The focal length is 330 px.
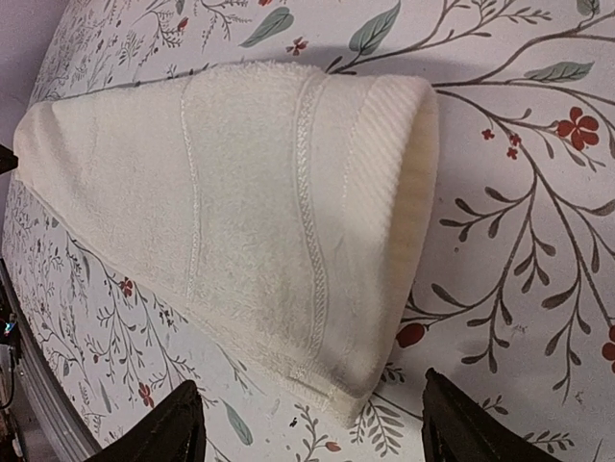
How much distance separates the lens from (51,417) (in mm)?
302

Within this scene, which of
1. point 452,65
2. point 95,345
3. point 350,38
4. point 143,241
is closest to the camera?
point 452,65

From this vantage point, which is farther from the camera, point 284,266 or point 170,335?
point 170,335

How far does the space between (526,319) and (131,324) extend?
21.7 centimetres

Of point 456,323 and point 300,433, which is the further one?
point 300,433

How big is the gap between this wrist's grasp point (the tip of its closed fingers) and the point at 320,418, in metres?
0.038

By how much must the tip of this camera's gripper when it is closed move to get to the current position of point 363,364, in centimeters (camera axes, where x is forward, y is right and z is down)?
(1.5, 1.8, -0.5)

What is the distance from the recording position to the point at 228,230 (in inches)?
5.29

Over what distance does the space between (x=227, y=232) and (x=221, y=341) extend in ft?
0.175

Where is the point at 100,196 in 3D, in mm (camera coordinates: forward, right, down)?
(208, -154, -24)

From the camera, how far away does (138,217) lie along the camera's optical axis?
179 mm

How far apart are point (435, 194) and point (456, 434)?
0.076 meters

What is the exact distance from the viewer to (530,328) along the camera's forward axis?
0.087 metres

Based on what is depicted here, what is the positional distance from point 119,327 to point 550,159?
0.257 m

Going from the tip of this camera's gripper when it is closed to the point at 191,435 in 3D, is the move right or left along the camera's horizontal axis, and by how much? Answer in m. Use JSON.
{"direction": "left", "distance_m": 0.037}

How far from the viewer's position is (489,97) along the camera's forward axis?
9.8 cm

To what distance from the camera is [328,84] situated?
0.092 m

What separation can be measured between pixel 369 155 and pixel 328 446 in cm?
11.6

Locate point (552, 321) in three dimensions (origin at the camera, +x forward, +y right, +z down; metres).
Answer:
(0.084, 0.079, 0.030)

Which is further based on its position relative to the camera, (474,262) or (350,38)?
(350,38)

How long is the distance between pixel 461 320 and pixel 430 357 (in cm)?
1.7

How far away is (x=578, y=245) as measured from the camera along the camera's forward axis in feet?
0.267

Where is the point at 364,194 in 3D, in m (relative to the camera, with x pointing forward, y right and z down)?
(0.090, 0.015, -0.009)

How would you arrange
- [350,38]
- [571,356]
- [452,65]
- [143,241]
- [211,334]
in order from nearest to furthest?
[571,356], [452,65], [350,38], [211,334], [143,241]

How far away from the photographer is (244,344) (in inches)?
5.36

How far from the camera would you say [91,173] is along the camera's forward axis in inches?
8.64

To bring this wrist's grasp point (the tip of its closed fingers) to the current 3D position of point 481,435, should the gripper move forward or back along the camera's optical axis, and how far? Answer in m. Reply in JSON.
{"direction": "back", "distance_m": 0.036}
